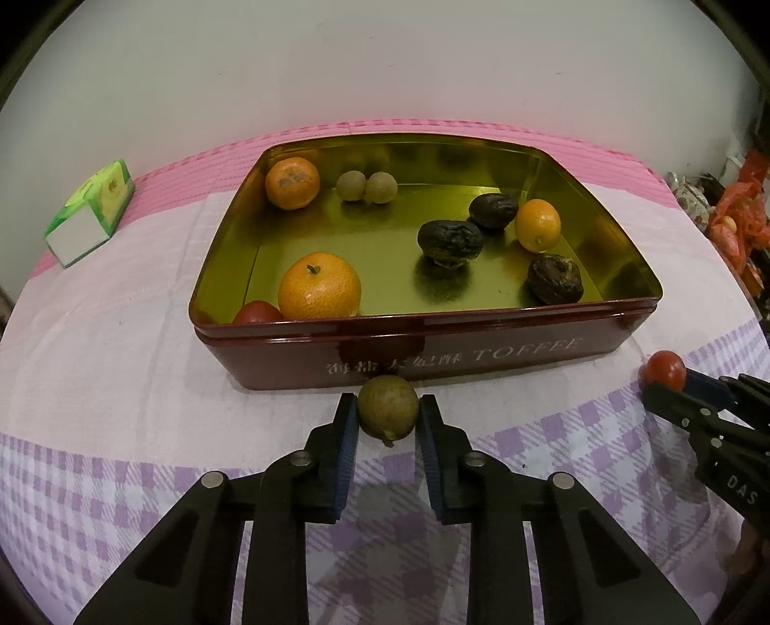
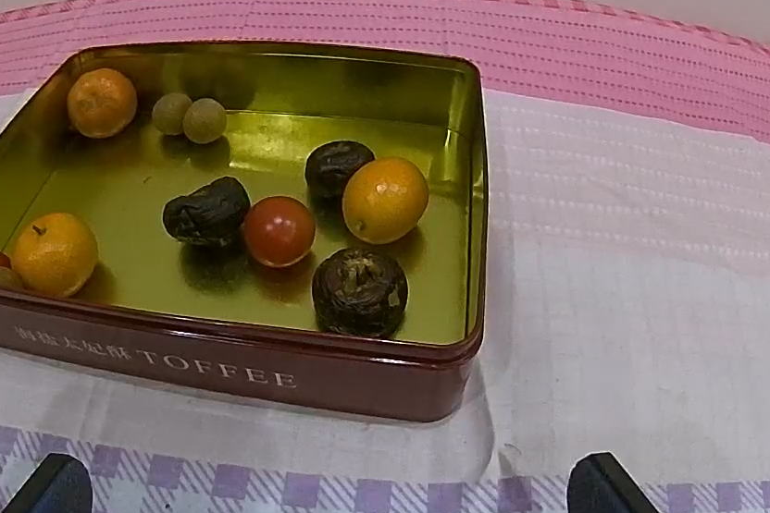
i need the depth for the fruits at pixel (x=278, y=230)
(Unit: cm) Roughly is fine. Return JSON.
{"answer_cm": 24}
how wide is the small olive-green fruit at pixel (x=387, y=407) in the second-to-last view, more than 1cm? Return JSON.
{"answer": true}
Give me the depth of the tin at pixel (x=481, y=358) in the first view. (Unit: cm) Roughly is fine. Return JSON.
{"answer_cm": 12}
